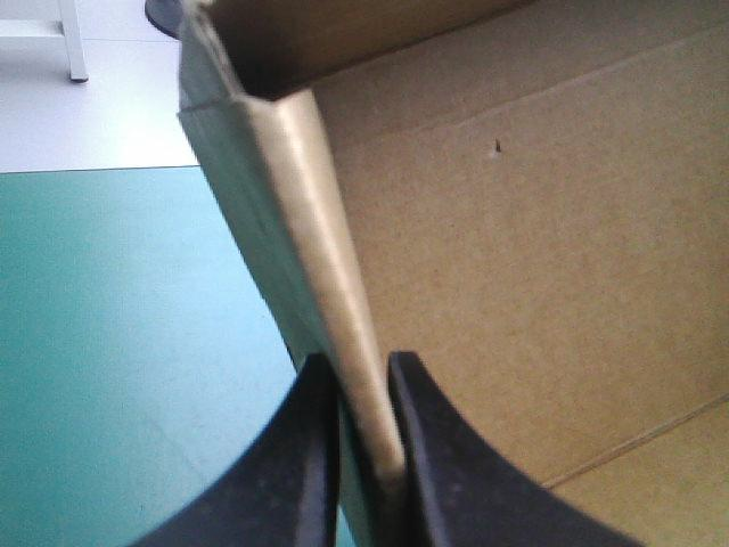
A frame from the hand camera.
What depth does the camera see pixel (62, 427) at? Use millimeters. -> 364 mm, roughly.
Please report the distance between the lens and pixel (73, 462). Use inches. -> It's roughly 13.9 in from the lens.
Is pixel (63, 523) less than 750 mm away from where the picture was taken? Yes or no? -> yes
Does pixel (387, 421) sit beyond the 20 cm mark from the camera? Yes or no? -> no
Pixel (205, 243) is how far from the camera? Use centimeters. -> Approximately 50.2 cm.
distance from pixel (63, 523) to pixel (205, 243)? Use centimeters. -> The distance is about 24.0 cm.
